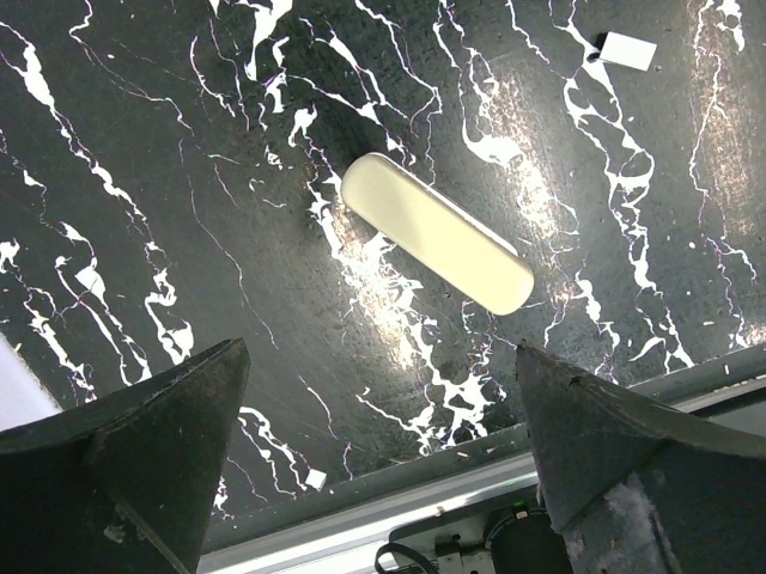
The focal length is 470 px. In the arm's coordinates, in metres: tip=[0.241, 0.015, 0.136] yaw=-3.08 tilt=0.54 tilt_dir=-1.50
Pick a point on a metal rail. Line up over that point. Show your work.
Metal rail: pixel (359, 532)
Spot straight below the gripper: (382, 253)
Error right in the image ≈ -0.014 m
Error up in the image ≈ -0.218 m
Image right, in the arm's axes = (cos(yaw), sin(yaw)) = (cos(-3.08), sin(-3.08)) = (-0.998, -0.062)
Image up, in the arm's axes = (-sin(yaw), cos(yaw)) = (0.062, -0.998)
Move = error right · image right + error up · image up = -0.014 · (-0.998, -0.062) + (-0.218) · (0.062, -0.998) = (0.000, 0.218) m
Goal = tip + move = (0.241, 0.015) + (0.000, 0.218) = (0.241, 0.233) m
Length of the move = √(0.000² + 0.218²) = 0.218 m
Lined up before moving (within 0.02 m)? 0.218 ≥ 0.02, so no
